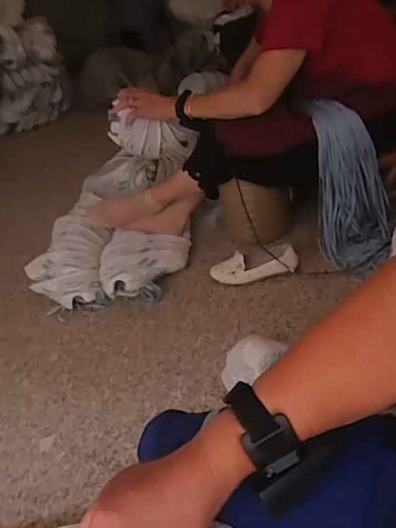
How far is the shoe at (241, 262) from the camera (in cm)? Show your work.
Opposite edges: (209, 273), (298, 257)
True size across the view ≈ 24.5 cm
Apparent size = sqrt((298 - 209)^2 + (273 - 257)^2) = 90 px
Focal length ≈ 470 px
Depth = focal length * true size / apparent size = 470 * 24.5 / 90 = 127.9 cm
